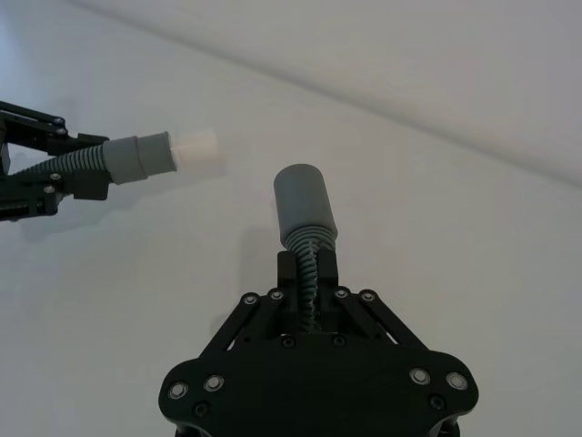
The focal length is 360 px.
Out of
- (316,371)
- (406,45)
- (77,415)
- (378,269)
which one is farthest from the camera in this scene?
(406,45)

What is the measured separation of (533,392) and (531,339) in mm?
28

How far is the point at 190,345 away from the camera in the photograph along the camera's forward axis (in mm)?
185

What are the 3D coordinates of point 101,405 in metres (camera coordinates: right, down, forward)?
(-0.091, 0.089, 0.169)

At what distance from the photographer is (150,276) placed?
207 millimetres

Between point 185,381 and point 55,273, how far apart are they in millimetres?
153

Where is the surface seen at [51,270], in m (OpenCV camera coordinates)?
(-0.142, 0.031, 0.209)

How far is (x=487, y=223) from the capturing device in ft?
0.773

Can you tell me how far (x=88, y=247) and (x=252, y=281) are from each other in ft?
0.343

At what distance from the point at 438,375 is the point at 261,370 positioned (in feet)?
0.169

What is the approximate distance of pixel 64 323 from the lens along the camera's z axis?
19.1 cm

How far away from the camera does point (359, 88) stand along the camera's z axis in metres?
0.309

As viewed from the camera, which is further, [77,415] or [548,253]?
[548,253]

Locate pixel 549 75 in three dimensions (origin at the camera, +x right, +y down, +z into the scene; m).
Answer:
(0.169, -0.094, 0.233)

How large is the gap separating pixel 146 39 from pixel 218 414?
0.379 metres

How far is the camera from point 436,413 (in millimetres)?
91

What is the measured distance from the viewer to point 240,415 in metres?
0.090

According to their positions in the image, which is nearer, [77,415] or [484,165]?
[77,415]

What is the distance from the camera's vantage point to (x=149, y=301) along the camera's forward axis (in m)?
0.198

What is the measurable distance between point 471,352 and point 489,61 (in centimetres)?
19.5

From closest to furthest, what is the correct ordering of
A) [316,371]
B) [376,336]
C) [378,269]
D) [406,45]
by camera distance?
1. [316,371]
2. [376,336]
3. [378,269]
4. [406,45]

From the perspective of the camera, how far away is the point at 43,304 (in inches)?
7.74

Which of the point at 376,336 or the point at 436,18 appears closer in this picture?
the point at 376,336
